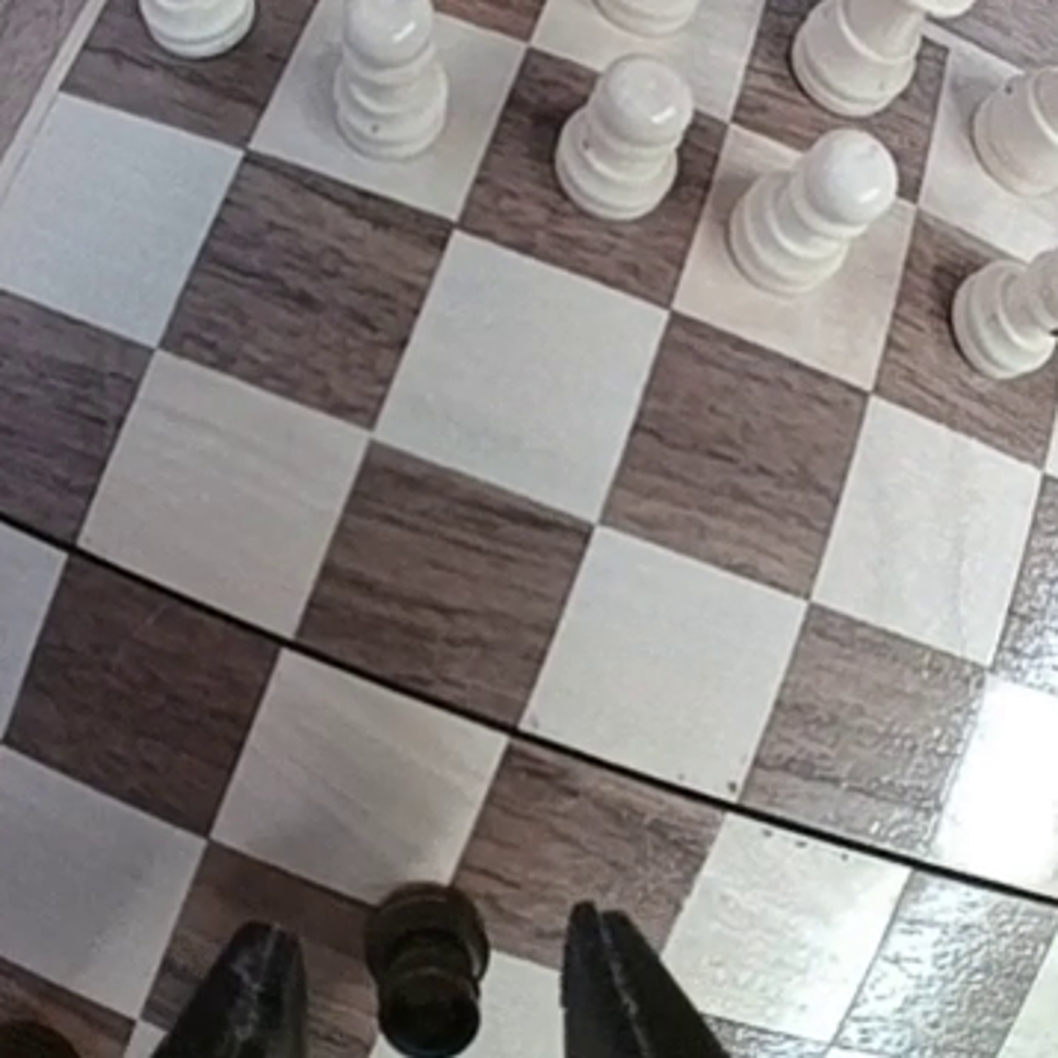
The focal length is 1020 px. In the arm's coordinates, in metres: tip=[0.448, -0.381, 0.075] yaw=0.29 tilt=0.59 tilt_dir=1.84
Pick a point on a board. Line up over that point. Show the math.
Board: at (341, 524)
Going straight down, the gripper lands at: (434, 889)
Error right in the picture: about -0.011 m
Error up in the picture: about 0.046 m
Picture right, in the arm's axes = (cos(yaw), sin(yaw)) = (cos(0.29), sin(0.29)) = (0.958, 0.286)
Picture up, in the arm's axes = (-sin(yaw), cos(yaw)) = (-0.286, 0.958)
Move = error right * picture right + error up * picture up = -0.011 * (0.958, 0.286) + 0.046 * (-0.286, 0.958) = (-0.024, 0.041) m
Target = tip + move = (0.448, -0.381) + (-0.024, 0.041) = (0.424, -0.340) m
Length of the move = sqrt((-0.024)^2 + 0.041^2) = 0.048 m
Lined up already (within 0.02 m)? 0.048 >= 0.02, so no
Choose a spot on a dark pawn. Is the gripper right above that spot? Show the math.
Dark pawn: at (427, 950)
Going straight down, the gripper lands at: (434, 889)
Error right in the picture: about -0.001 m
Error up in the picture: about -0.005 m
Picture right, in the arm's axes = (cos(yaw), sin(yaw)) = (cos(0.29), sin(0.29)) = (0.958, 0.286)
Picture up, in the arm's axes = (-sin(yaw), cos(yaw)) = (-0.286, 0.958)
Move = error right * picture right + error up * picture up = -0.001 * (0.958, 0.286) + (-0.005) * (-0.286, 0.958) = (0.000, -0.005) m
Target = tip + move = (0.448, -0.381) + (0.000, -0.005) = (0.448, -0.386) m
Length of the move = sqrt(0.000^2 + (-0.005)^2) = 0.005 m
Lined up (within 0.02 m)? 0.005 < 0.02, so yes
